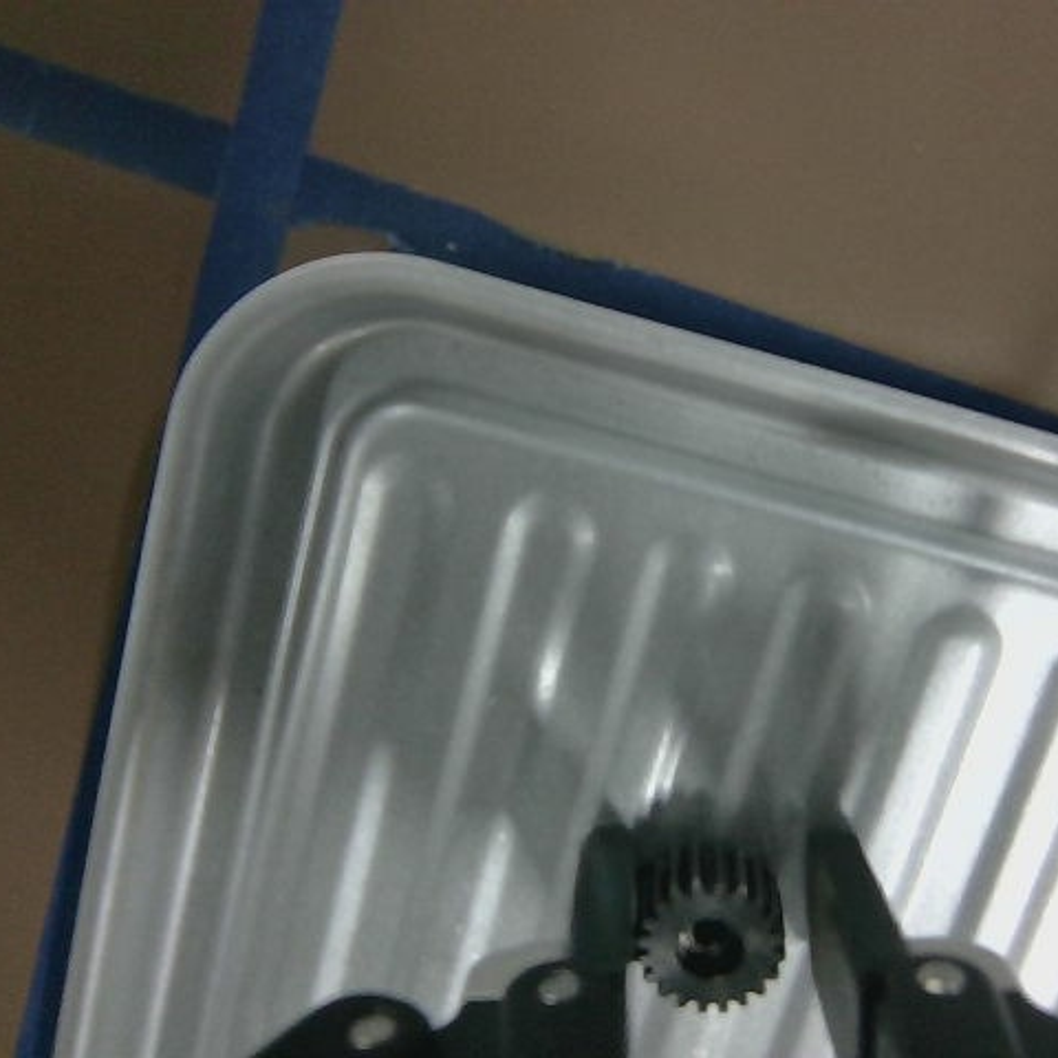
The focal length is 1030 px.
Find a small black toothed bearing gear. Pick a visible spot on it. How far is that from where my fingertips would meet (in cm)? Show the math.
Where the fingertips would meet: at (723, 898), depth ≈ 16.0 cm
Small black toothed bearing gear: at (710, 898), depth ≈ 14.2 cm
Ahead = object depth − fingertip depth = 14.2 − 16.0 = -1.8 cm
Right of the fingertips ≈ -0.3 cm
Down from the fingertips ≈ -0.7 cm
Straight-line distance = √(ahead² + right² + down²) = √((-1.8)² + (-0.3)² + (-0.7)²) = 2.0 cm
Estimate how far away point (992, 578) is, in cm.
14.4
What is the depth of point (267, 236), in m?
0.14
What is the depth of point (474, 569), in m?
0.14
